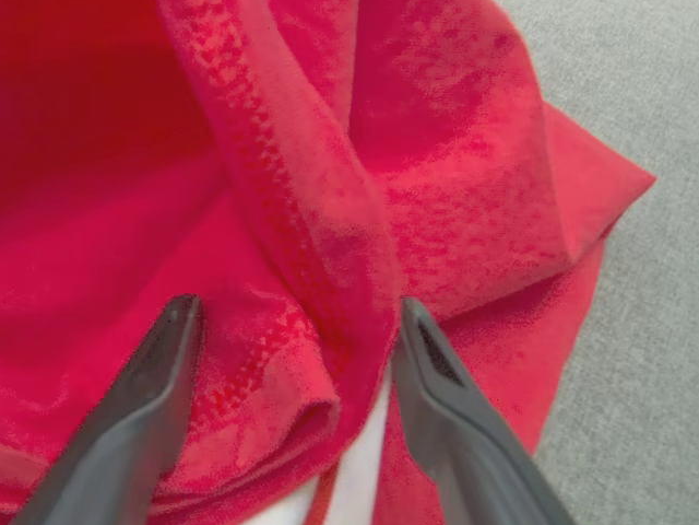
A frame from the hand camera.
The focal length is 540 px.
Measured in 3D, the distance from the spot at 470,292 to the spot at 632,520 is 67 millimeters.
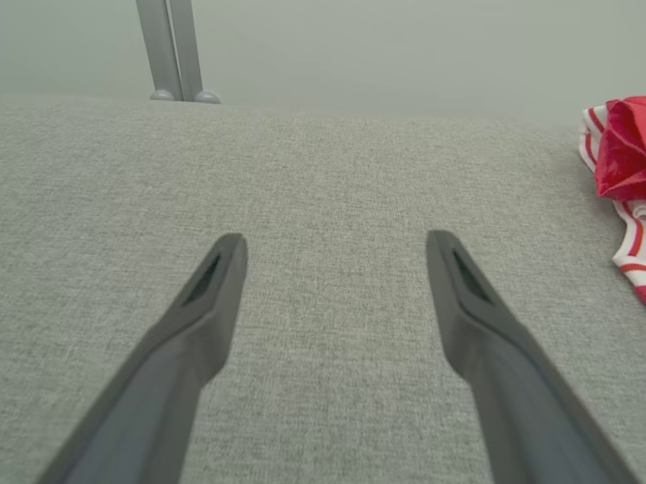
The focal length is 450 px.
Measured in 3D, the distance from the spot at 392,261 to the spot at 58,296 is 141 millimeters.
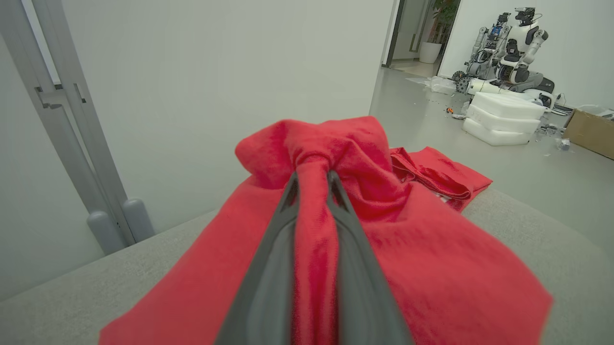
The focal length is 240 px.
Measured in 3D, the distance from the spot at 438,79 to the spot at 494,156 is 2191 millimeters.
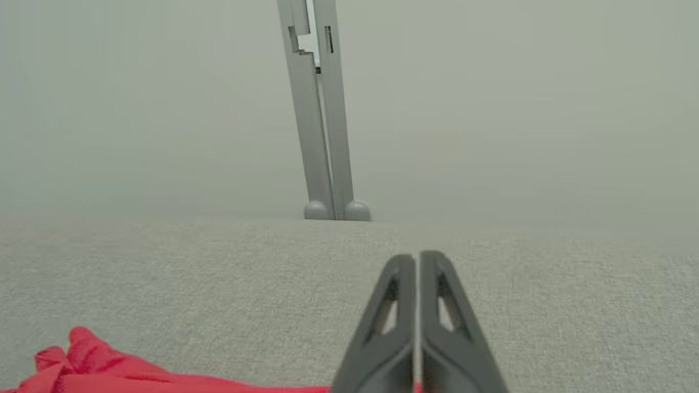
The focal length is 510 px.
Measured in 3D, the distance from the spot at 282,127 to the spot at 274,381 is 546 millimeters.
